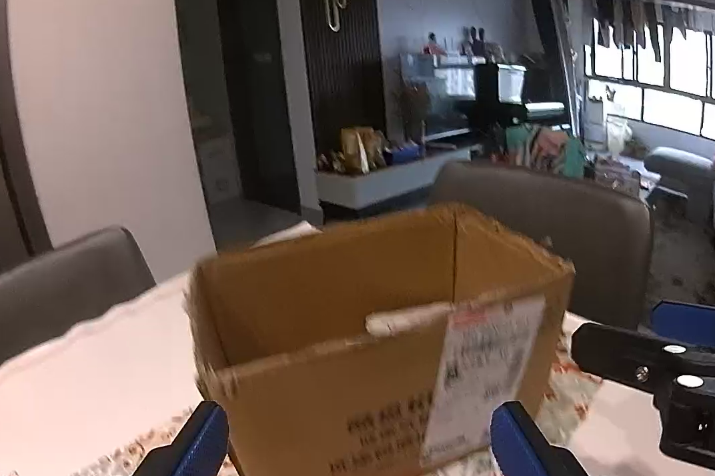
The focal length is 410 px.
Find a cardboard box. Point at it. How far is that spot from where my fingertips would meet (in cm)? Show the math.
Where the fingertips would meet: at (358, 405), depth ≈ 13.1 cm
Cardboard box: at (336, 412), depth ≈ 21.3 cm
Ahead = object depth - fingertip depth = 21.3 - 13.1 = 8.2 cm
Right of the fingertips ≈ -1.2 cm
Down from the fingertips ≈ 2.6 cm
Distance = sqrt(ahead^2 + right^2 + down^2) = sqrt(8.2^2 + (-1.2)^2 + 2.6^2) = 8.7 cm
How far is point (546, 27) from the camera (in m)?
3.537
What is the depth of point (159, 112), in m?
1.157
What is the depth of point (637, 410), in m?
0.307
